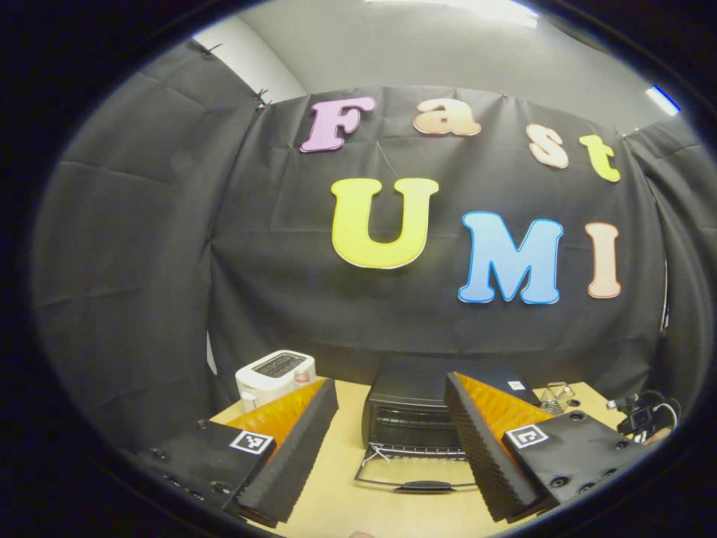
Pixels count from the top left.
**Camera distance of the white toaster near (274,370)? A rough figure will do.**
About 52 centimeters

**Depth estimate for the spot at pixel (497,311), please. A rough figure will do.**
About 62 centimeters

**Which has the lower depth value, the spot at pixel (223,211) or the spot at pixel (574,289)?**
The spot at pixel (574,289)

**How much is the distance from the white toaster near (274,370) to the spot at pixel (323,422)? A rough figure will do.**
About 49 centimeters

**Tell me the distance from the viewpoint to the spot at pixel (576,232). A rough figure will do.**
About 54 centimeters

